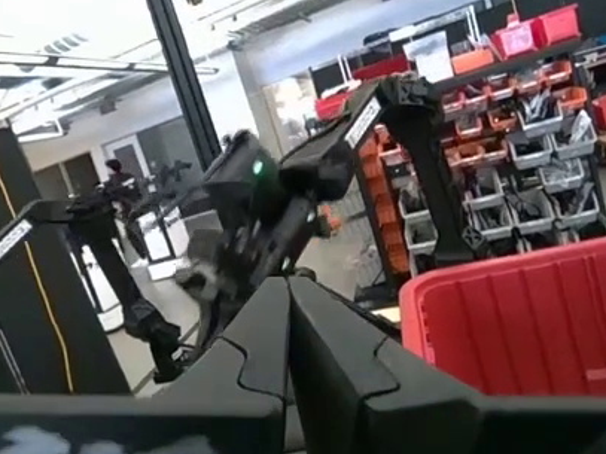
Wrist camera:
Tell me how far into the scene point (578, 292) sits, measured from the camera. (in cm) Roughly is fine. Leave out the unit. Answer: 53
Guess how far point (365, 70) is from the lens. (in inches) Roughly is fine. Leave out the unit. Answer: 145
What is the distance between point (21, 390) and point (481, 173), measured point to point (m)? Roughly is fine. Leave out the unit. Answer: 2.33
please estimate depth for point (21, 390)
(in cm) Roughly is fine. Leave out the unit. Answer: 209
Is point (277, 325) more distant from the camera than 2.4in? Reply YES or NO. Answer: YES
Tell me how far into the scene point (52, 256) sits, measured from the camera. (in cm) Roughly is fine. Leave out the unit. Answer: 236
